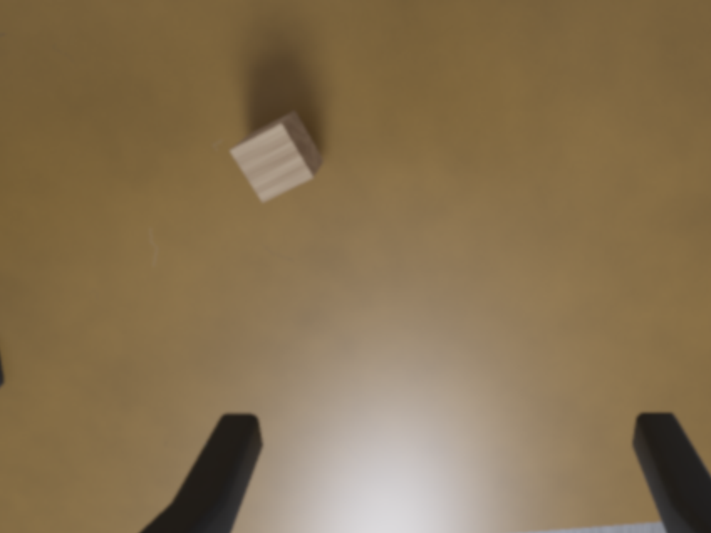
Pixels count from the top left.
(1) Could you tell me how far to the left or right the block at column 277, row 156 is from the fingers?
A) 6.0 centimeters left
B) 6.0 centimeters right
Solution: A
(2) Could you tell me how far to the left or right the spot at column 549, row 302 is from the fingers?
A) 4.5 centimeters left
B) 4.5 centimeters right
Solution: B
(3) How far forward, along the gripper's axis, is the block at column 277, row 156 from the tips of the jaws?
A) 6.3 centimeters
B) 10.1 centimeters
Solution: B
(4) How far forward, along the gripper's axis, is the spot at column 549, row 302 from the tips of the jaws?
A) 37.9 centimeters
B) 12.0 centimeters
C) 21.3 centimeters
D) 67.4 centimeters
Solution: B
